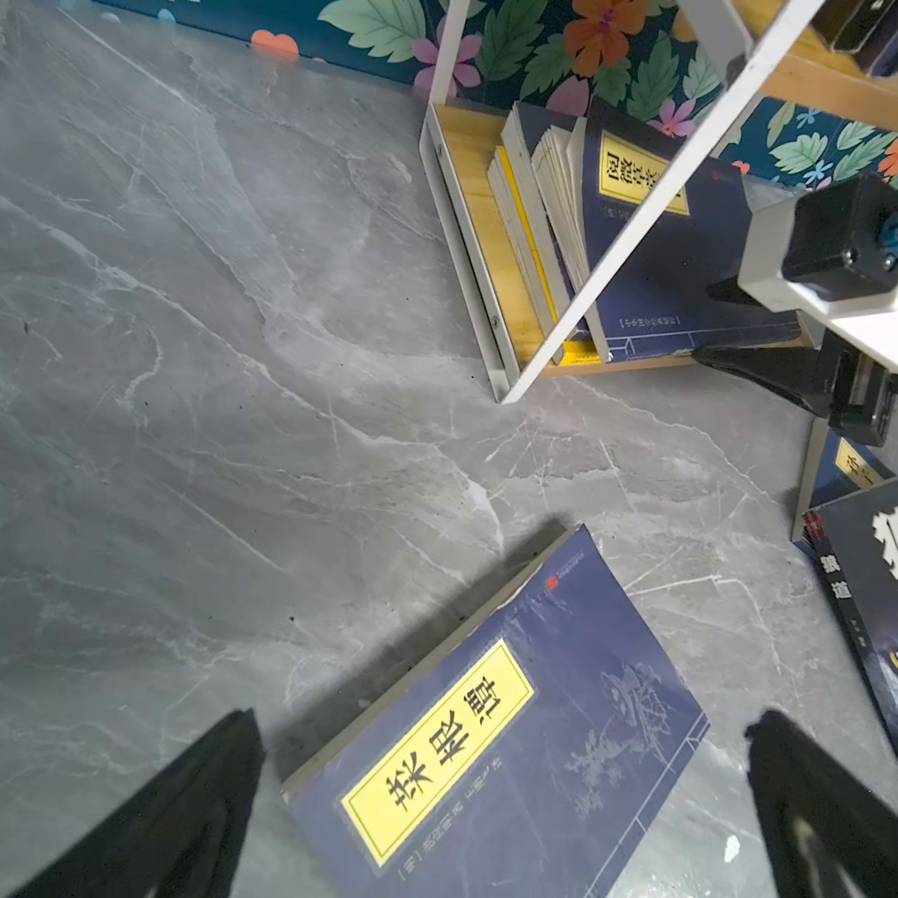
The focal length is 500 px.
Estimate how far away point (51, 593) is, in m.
0.200
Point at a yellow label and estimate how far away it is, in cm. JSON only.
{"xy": [390, 802], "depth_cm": 20.6}
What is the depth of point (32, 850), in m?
0.173
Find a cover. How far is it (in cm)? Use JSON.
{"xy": [500, 790], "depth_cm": 23.0}
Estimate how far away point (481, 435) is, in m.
0.307
